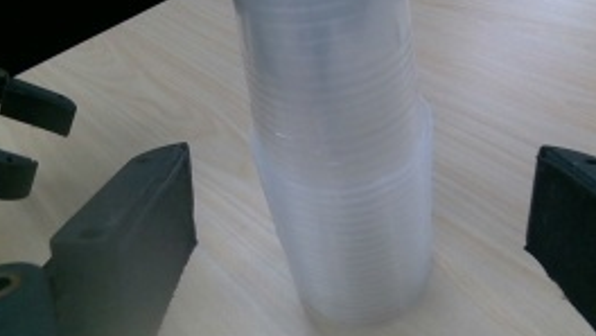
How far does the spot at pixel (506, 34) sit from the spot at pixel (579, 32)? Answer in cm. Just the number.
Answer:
5.3
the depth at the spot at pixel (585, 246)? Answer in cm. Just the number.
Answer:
8.3
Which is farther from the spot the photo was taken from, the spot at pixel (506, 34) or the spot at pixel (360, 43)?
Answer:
spot at pixel (506, 34)
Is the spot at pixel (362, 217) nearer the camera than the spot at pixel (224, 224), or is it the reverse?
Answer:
spot at pixel (362, 217)
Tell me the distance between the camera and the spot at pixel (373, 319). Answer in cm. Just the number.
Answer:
22.9
